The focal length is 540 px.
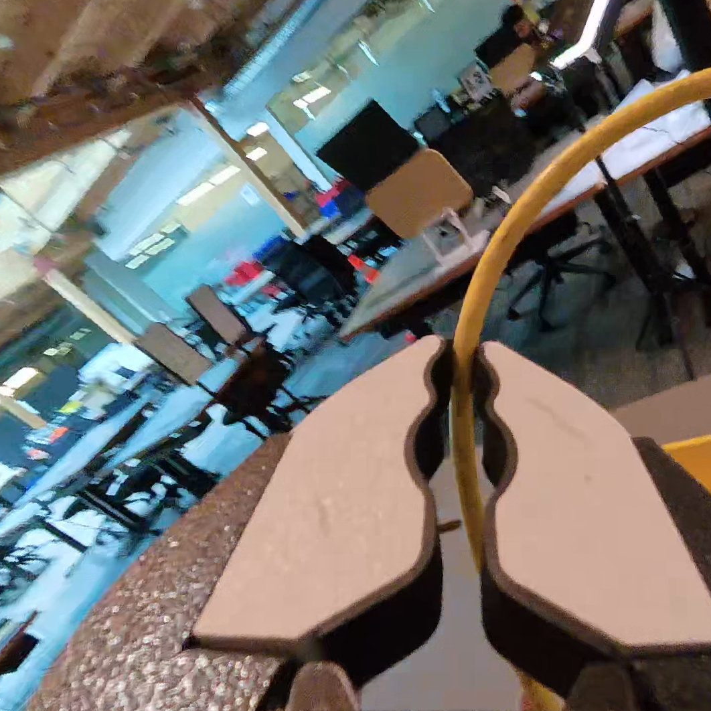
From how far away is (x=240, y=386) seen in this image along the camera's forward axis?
11.580 feet

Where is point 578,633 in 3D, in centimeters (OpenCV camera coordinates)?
(2.7, 3.3, 5.8)

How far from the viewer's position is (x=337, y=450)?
92 mm

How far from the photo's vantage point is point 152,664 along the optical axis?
0.064m

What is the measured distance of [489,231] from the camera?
195.4cm

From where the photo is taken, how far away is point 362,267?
4196 mm

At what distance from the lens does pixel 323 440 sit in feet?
0.312

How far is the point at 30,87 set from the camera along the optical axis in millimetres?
5468

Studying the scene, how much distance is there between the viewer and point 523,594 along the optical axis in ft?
0.208

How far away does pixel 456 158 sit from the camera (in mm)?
2874

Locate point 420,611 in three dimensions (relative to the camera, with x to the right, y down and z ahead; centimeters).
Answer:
(0.9, 3.4, 6.8)
